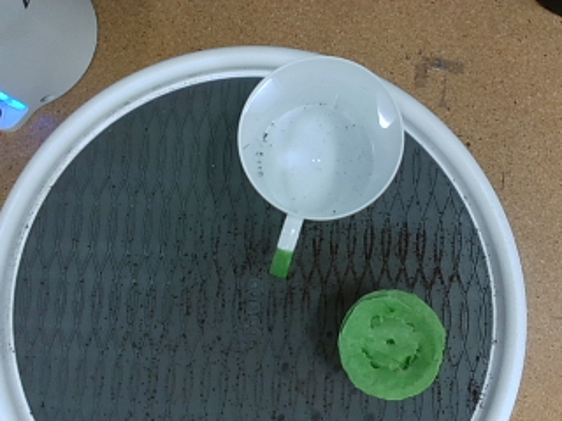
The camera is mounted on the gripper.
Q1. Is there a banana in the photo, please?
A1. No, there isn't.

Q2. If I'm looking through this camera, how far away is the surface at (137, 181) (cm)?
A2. 31.4 centimeters from the camera.

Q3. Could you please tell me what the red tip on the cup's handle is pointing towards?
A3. The tip of the cup's handle is actually green rather than red, and it points towards the bottom of the photo.

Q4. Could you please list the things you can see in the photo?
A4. There is a cup, a round green object, a large round tray with a dark surface, a speckled brown tabletop, and part of a pale object with a blue light.

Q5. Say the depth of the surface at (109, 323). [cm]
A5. 30.8 centimeters.

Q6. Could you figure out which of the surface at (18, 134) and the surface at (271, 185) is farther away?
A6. I think the surface at (18, 134).

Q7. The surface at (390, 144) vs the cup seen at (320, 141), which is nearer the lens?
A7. The nearer one is the surface at (390, 144).

